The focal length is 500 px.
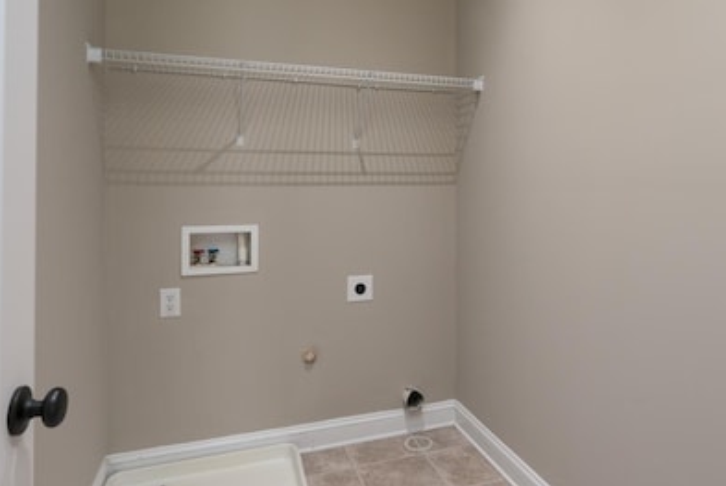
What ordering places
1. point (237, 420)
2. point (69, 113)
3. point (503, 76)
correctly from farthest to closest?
point (237, 420), point (503, 76), point (69, 113)

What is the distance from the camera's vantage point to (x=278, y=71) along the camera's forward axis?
7.49ft

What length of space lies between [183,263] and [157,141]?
1.76ft

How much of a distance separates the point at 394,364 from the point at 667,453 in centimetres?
147

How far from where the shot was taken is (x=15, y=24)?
794mm

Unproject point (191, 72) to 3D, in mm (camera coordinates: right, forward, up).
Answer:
(-714, 2257, 739)

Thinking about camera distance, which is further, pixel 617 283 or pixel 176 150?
pixel 176 150

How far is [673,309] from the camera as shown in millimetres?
1258

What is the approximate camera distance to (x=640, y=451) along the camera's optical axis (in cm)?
142

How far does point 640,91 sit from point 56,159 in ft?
5.66

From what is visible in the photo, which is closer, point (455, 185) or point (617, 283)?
point (617, 283)

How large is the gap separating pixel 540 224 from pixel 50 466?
1718 mm

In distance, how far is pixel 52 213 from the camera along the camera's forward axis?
161 centimetres

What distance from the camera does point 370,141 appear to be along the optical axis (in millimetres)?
2480

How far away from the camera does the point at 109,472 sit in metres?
2.36

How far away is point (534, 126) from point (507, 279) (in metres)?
0.68

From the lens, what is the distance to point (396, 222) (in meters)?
2.55

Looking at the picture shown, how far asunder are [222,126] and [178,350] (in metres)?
1.00

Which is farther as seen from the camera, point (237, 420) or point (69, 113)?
point (237, 420)

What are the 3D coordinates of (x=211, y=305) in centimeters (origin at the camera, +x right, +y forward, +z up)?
(-64, 241, -27)

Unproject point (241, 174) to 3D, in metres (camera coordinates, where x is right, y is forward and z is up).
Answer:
(-0.53, 2.38, 0.32)

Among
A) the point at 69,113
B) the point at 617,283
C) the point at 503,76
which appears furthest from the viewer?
the point at 503,76

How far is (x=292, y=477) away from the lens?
7.53 ft
